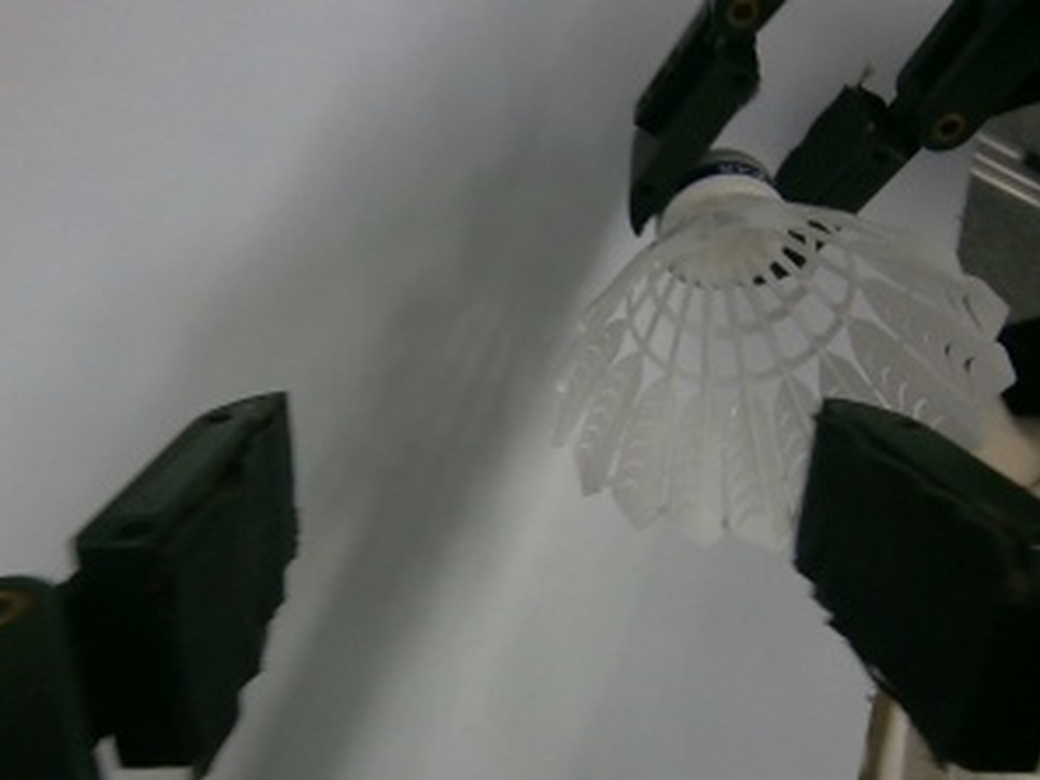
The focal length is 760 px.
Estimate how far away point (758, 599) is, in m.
0.243
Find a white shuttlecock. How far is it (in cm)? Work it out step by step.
Position in the image: (684, 431)
Endpoints: (705, 541), (859, 223)
Span in pixels = √((859 − 705)² + (541 − 223)²) = 353 px
Real span ≈ 5.8 cm
Distance = focal length × real span ÷ span in pixels = 760 × 5.8 ÷ 353 = 12.5 cm
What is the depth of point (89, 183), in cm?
24.8
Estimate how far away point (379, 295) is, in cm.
25.3
